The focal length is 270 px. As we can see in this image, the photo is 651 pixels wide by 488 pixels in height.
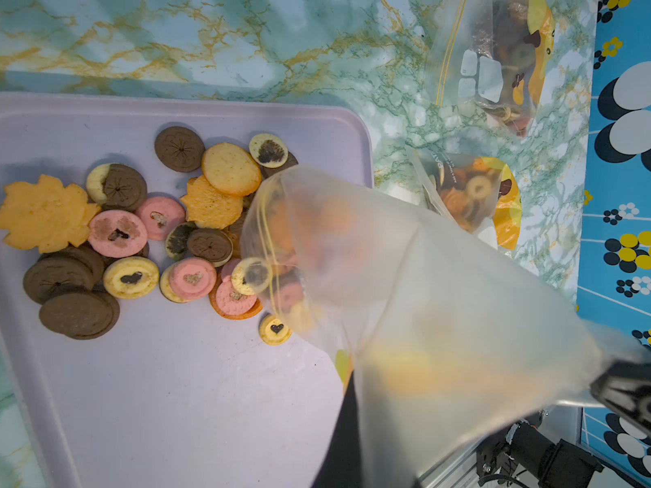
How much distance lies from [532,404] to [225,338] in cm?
23.3

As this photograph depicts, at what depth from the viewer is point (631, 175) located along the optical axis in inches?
18.81

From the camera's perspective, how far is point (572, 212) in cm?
50.1

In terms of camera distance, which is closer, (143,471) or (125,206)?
(125,206)

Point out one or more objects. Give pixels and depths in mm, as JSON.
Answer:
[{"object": "lavender tray", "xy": [167, 400], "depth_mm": 248}]

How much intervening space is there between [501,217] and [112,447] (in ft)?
1.390

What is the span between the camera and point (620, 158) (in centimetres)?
48.7

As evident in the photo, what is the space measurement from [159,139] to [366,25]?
21.6cm

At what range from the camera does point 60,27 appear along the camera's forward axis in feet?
0.619

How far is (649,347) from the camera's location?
9.4 cm

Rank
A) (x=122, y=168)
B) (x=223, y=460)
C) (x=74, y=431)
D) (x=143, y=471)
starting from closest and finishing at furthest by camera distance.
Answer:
(x=122, y=168) → (x=74, y=431) → (x=143, y=471) → (x=223, y=460)

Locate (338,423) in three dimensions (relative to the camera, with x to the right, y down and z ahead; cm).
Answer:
(0.4, 4.3, 7.2)

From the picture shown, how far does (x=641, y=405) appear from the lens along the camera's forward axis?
0.093 meters

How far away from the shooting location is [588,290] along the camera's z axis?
22.97 inches

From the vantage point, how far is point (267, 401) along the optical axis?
286 mm

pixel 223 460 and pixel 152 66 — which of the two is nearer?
pixel 152 66

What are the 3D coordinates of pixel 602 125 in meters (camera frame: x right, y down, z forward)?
(0.595, -0.236, 0.502)

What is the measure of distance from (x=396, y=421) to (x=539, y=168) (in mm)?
524
